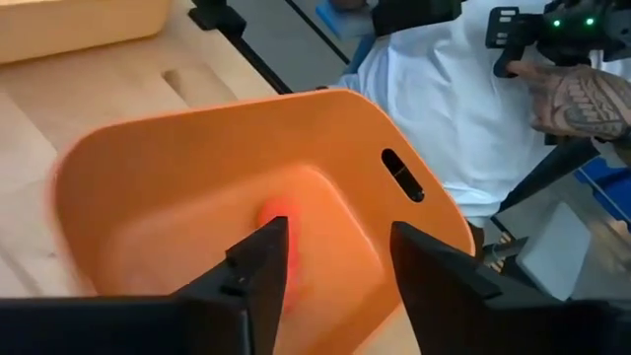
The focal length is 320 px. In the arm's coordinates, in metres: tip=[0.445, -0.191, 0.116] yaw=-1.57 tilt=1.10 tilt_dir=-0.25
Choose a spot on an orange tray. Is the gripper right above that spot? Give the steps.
Orange tray: at (168, 180)
Where the gripper would land: (248, 323)
Error right in the image ≈ -0.066 m
Error up in the image ≈ 0.058 m
Image right, in the arm's axes = (cos(yaw), sin(yaw)) = (cos(-1.57), sin(-1.57)) = (0.001, -1.000)
Image up, in the arm's axes = (-sin(yaw), cos(yaw)) = (1.000, 0.001)
Move = error right · image right + error up · image up = -0.066 · (0.001, -1.000) + 0.058 · (1.000, 0.001) = (0.058, 0.066) m
Target = tip + move = (0.445, -0.191) + (0.058, 0.066) = (0.503, -0.125) m
Length of the move = √(0.058² + 0.066²) = 0.088 m
Lined up (within 0.02 m)? 0.088 ≥ 0.02, so no
